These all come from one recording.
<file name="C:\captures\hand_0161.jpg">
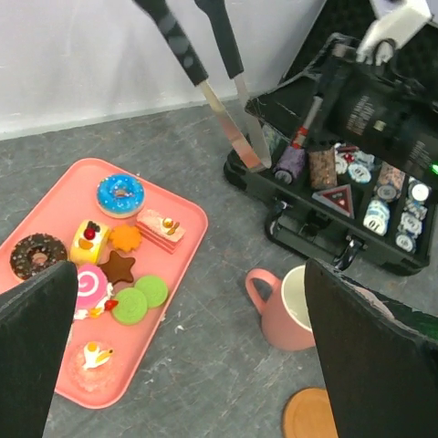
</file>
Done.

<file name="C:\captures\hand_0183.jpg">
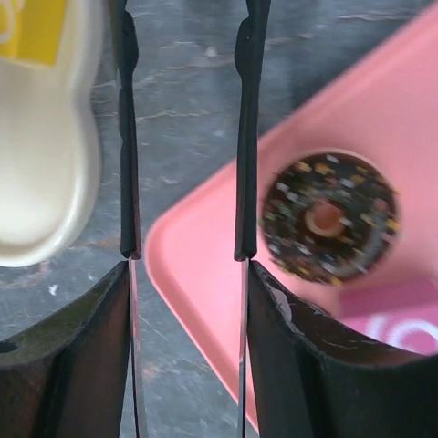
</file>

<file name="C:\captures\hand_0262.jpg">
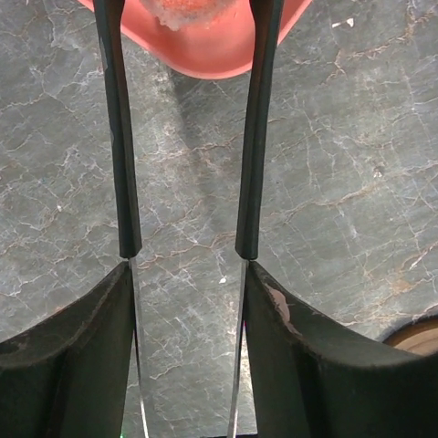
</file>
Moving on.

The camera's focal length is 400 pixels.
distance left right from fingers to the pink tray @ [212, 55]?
10 mm to the right
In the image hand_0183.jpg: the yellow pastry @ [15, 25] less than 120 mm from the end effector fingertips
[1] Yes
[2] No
[2]
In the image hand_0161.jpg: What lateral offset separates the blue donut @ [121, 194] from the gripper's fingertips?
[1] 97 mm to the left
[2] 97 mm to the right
[1]
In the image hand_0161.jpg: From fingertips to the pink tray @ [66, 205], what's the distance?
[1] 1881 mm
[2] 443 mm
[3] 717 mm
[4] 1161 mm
[2]
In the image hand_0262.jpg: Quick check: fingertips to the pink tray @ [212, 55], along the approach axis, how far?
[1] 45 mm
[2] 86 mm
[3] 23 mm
[2]
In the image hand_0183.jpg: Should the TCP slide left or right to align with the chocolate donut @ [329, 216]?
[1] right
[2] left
[1]
